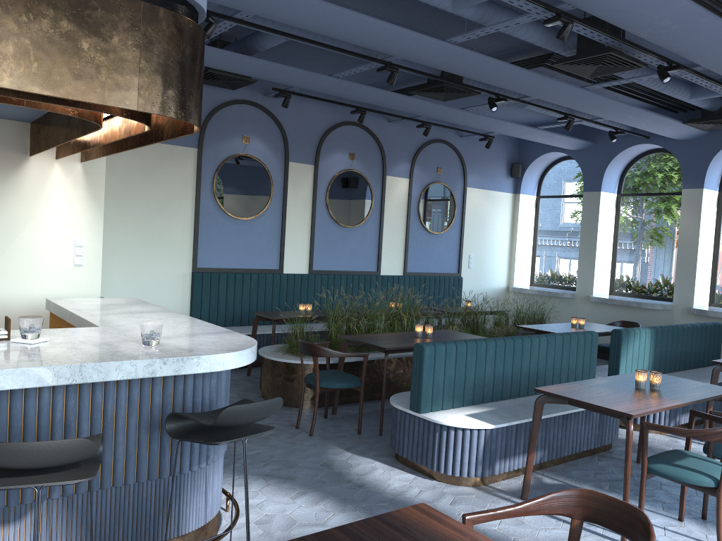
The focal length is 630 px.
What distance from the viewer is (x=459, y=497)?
414 centimetres

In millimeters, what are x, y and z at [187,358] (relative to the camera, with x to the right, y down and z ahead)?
(-775, 392, 2790)

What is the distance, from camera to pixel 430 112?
818 cm

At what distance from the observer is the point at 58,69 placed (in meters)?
2.68

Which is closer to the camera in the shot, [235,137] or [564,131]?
[235,137]

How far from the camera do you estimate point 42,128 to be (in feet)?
15.7

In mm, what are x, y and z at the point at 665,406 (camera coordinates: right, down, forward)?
(1865, 836, 3833)

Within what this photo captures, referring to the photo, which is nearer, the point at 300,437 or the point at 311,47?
the point at 300,437

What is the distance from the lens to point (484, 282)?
11097 millimetres

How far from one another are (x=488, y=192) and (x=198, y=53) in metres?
8.42

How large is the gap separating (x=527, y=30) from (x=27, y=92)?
14.1 ft

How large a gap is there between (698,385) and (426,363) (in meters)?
1.99

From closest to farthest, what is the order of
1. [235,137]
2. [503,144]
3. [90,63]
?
[90,63] → [235,137] → [503,144]

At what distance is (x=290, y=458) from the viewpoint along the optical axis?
468 cm

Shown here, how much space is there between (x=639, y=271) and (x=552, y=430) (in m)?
6.23

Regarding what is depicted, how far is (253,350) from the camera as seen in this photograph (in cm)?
314

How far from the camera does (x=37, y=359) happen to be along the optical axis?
2.55 m

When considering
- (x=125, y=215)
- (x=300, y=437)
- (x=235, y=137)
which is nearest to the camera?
(x=300, y=437)

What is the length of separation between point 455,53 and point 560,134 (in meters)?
4.45

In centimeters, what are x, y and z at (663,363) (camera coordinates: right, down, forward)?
(316, 97, 653)

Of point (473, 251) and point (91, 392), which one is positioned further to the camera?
point (473, 251)

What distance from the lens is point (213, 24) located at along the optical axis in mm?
5170

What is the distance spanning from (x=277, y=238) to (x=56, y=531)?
5983 millimetres
